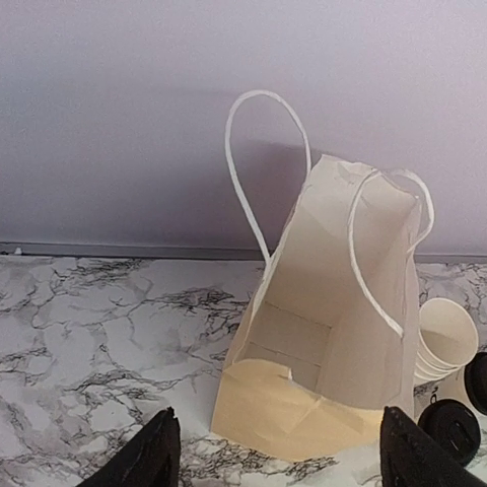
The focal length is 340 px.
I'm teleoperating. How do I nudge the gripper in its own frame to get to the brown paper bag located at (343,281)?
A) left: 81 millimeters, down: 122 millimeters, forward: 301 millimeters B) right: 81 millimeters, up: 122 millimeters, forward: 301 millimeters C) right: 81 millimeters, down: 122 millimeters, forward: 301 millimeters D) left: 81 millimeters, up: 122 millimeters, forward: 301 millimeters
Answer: C) right: 81 millimeters, down: 122 millimeters, forward: 301 millimeters
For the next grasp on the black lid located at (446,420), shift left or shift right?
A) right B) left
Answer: A) right
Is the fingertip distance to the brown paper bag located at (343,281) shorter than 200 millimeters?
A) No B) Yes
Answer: A) No
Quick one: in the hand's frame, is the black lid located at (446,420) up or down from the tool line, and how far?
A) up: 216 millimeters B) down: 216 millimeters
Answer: B) down: 216 millimeters
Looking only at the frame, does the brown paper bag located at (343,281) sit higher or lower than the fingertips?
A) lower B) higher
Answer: B) higher
